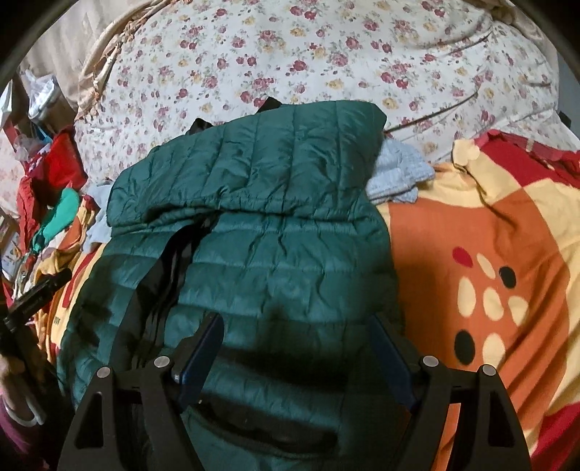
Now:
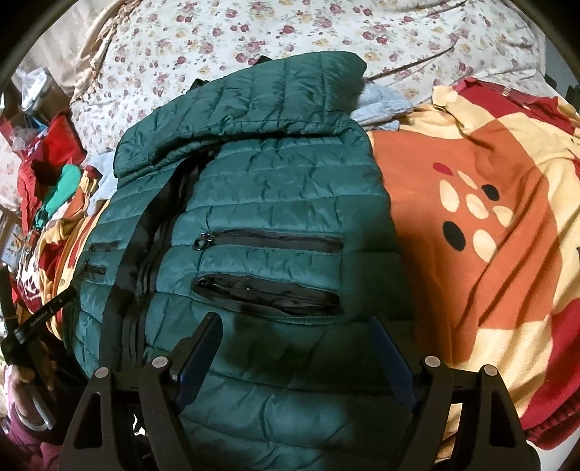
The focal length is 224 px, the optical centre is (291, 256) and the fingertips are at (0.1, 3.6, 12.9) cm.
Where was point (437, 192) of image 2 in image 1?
[454, 295]
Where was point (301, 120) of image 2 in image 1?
[310, 203]
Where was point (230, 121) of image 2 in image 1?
[227, 193]
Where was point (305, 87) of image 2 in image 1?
[317, 153]
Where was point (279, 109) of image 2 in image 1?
[285, 184]
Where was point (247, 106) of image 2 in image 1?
[248, 172]
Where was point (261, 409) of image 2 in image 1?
out of view
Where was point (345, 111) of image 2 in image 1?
[361, 186]
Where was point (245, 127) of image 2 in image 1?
[245, 204]
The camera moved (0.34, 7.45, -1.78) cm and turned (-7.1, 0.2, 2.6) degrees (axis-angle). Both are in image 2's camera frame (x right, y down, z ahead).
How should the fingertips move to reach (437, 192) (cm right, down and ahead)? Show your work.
In image 1: (454, 295)
Lens distortion: too large to triangulate
Estimated depth ≈ 18.8 cm
Right of the camera ≈ 15.0 cm
Down from the camera ≈ -6.5 cm
Offset = (right, down, depth) − fingertips = (15.0, -6.5, 18.8) − (0.1, 3.6, 12.9) = (14.9, -10.1, 5.9) cm
Between the fingers? no
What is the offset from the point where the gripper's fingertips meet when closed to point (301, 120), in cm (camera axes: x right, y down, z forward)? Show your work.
In image 1: (310, 203)
Lens distortion: too large to triangulate
Estimated depth ≈ 21.2 cm
Right of the camera ≈ 1.0 cm
Down from the camera ≈ -14.9 cm
Offset = (right, down, depth) − fingertips = (1.0, -14.9, 21.2) − (0.1, 3.6, 12.9) = (0.9, -18.5, 8.3) cm
Between the fingers? no
